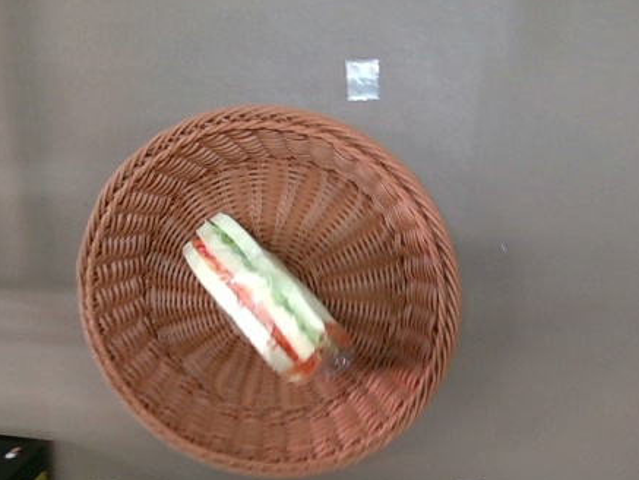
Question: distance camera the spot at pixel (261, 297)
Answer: Around 39.0 centimetres

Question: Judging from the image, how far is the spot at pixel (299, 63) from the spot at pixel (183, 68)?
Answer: Around 9.3 centimetres

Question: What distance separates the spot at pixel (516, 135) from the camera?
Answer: Around 45.6 centimetres

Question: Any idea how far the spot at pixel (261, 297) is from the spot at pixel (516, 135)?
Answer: Around 24.1 centimetres

